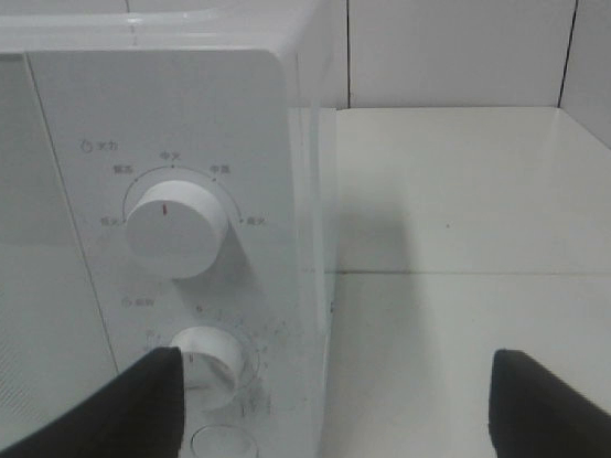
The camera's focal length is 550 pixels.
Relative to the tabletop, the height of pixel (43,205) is 18.8 centimeters.
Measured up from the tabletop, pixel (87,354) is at 10.9 centimeters.
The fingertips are 19.9 centimeters off the tabletop.
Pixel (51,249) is 16.7 centimeters above the tabletop.
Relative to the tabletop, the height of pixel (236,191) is 19.5 centimeters.
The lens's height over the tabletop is 28.5 centimeters.
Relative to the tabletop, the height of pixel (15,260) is 16.1 centimeters.
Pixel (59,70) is 24.2 centimeters above the tabletop.
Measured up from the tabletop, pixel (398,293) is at 0.0 centimeters.
